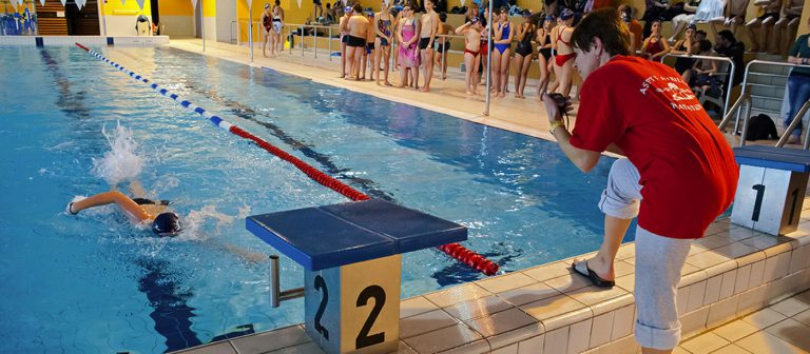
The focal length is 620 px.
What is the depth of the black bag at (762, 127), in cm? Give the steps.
Opposite edges: (746, 137), (778, 137)
Physical size: about 35.5 cm
Apparent size = 778 - 746 = 32 px
Depth = focal length * physical size / apparent size = 620 * 35.5 / 32 = 687.8 cm
